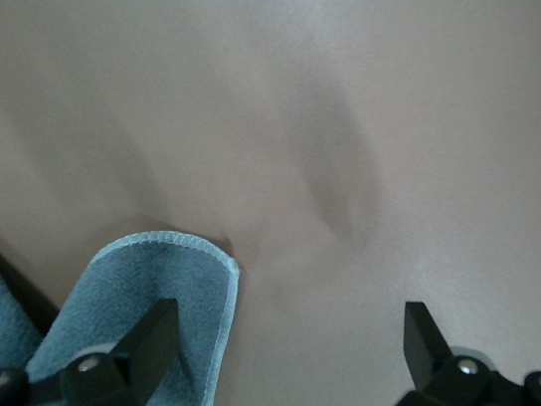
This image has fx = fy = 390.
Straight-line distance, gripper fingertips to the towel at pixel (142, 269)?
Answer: 3.1 in.
